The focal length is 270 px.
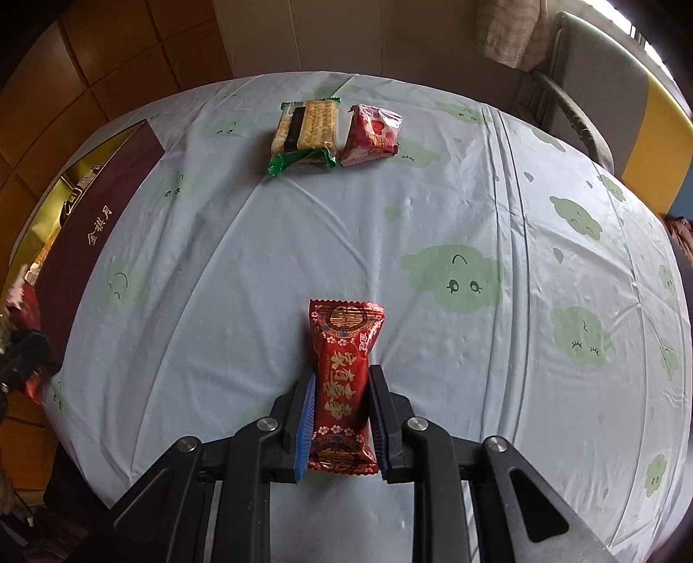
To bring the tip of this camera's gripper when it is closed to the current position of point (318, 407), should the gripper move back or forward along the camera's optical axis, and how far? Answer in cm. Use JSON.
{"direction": "back", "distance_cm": 2.3}

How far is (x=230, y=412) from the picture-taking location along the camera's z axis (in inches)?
4.58

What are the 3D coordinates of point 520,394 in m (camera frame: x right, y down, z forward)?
(0.097, 0.050, 0.114)

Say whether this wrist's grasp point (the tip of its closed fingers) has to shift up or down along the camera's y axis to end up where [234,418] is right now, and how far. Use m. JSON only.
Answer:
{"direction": "down", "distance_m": 0.020}

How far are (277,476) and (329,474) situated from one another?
0.05 metres

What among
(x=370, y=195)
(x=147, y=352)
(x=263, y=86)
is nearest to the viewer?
(x=147, y=352)

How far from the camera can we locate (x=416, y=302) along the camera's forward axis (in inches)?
5.41

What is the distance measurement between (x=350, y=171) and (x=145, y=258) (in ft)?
0.55

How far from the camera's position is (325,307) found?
128 millimetres

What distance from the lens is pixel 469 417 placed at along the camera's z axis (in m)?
0.11

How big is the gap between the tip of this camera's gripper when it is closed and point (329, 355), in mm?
22

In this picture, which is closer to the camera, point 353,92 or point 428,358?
point 428,358

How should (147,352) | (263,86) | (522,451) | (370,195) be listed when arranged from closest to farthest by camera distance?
(522,451) < (147,352) < (370,195) < (263,86)

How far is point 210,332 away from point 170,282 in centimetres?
5.3

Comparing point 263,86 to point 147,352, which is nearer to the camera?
point 147,352

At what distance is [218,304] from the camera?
0.460 ft

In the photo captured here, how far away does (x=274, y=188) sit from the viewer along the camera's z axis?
6.86 inches

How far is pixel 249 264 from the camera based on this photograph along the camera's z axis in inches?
5.89

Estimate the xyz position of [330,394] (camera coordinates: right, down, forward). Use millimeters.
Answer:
(-4, 38, 107)

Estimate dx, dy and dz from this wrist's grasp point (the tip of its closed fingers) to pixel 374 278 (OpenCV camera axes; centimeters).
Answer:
(1.7, -5.0, 1.4)

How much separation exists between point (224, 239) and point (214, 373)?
8.6cm

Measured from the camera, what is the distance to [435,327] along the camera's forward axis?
0.13m

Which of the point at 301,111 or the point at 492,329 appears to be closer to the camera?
the point at 492,329

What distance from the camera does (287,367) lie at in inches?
4.94

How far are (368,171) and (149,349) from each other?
0.19 metres

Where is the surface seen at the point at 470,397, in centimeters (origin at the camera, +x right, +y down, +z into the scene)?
(6.5, 4.7, 11.6)

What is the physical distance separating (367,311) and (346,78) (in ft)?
1.11
